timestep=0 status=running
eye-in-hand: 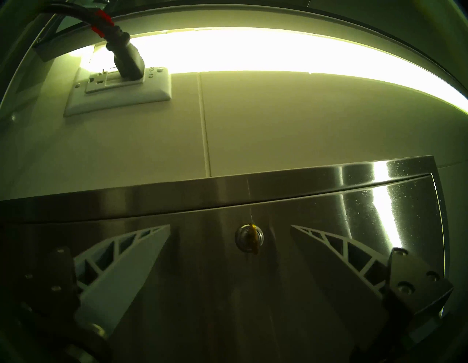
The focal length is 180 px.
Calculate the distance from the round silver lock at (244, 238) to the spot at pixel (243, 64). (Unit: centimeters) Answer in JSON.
{"value_cm": 18.6}

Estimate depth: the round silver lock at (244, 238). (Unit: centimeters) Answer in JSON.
{"value_cm": 13.9}

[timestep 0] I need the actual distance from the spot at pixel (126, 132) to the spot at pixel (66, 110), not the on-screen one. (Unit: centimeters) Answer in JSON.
{"value_cm": 8.1}

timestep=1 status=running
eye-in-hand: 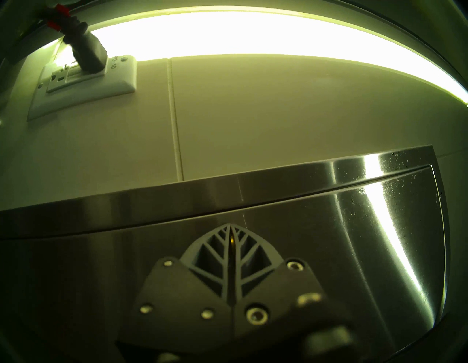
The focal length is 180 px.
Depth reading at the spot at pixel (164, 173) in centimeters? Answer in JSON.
{"value_cm": 13.0}

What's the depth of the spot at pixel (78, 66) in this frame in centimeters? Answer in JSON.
{"value_cm": 13.4}

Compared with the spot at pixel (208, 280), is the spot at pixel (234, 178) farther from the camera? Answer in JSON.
{"value": true}

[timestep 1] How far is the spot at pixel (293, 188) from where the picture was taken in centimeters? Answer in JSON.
{"value_cm": 13.5}

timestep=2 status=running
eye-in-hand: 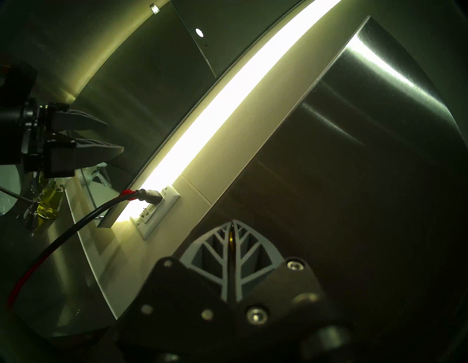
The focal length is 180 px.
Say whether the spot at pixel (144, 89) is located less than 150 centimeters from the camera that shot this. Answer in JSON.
{"value": true}

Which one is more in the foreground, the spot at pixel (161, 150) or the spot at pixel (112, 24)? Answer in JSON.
{"value": "spot at pixel (161, 150)"}

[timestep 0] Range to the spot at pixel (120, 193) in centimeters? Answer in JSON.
{"value_cm": 14.1}

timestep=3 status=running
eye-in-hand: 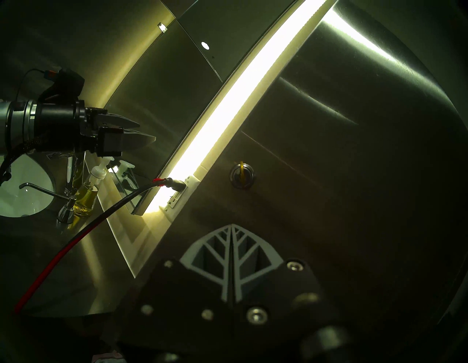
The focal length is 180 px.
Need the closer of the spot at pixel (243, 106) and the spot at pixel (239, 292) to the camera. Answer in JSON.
{"value": "spot at pixel (239, 292)"}

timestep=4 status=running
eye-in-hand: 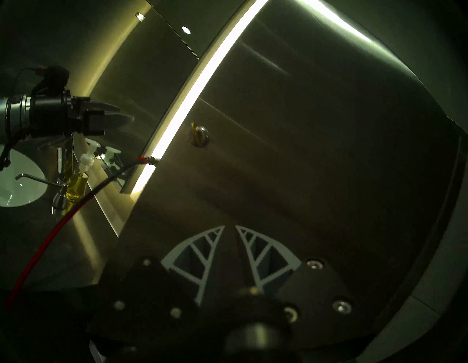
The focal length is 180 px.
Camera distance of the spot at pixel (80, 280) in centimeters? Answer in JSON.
{"value_cm": 29.8}

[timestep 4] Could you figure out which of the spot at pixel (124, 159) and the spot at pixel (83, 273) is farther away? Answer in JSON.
{"value": "spot at pixel (124, 159)"}

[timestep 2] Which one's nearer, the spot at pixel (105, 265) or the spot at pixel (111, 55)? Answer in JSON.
{"value": "spot at pixel (105, 265)"}

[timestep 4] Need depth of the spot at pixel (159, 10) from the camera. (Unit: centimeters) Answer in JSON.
{"value_cm": 75.6}

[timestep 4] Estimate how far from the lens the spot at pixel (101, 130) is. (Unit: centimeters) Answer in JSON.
{"value_cm": 25.1}

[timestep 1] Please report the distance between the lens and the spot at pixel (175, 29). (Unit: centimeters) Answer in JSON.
{"value_cm": 15.9}

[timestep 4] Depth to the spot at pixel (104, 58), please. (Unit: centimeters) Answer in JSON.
{"value_cm": 80.1}

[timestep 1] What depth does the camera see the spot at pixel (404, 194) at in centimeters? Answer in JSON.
{"value_cm": 14.8}

